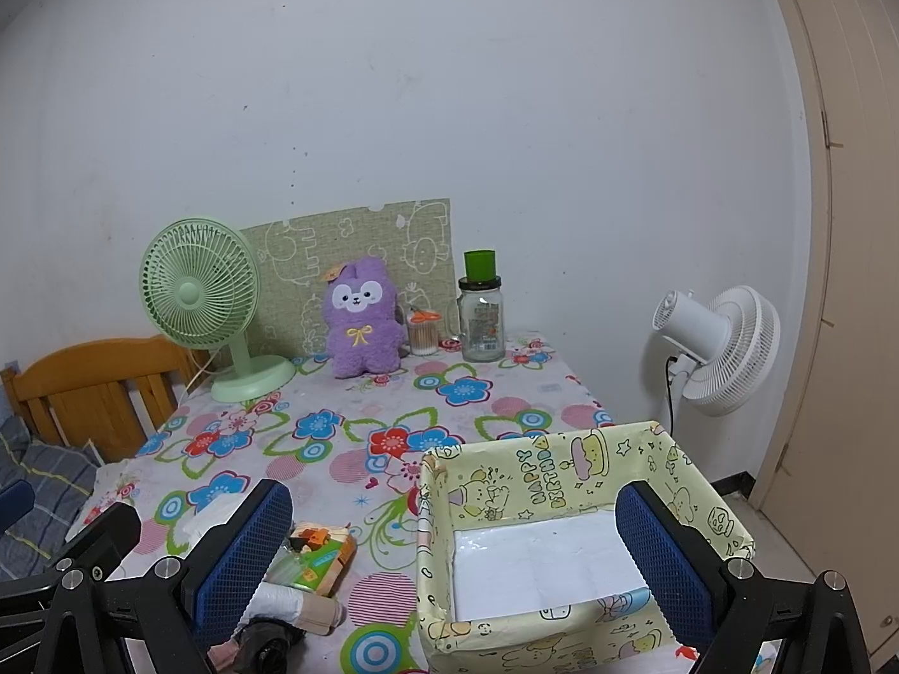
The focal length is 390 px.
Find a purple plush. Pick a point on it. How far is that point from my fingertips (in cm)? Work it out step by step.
Where the fingertips would meet: pixel (456, 480), depth ≈ 12.9 cm
Purple plush: pixel (358, 307), depth ≈ 65.0 cm
Forward = object depth - fingertip depth = 65.0 - 12.9 = 52.1 cm
Right of the fingertips ≈ -16.1 cm
Down from the fingertips ≈ -14.7 cm
Distance = √(forward² + right² + down²) = √(52.1² + (-16.1)² + (-14.7)²) = 56.5 cm
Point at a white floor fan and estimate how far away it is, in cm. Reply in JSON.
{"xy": [726, 342], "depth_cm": 63.8}
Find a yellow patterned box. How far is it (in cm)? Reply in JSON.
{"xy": [559, 474], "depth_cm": 29.8}
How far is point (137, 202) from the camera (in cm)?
59.2
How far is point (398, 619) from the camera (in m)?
0.25
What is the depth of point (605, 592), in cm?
24.5
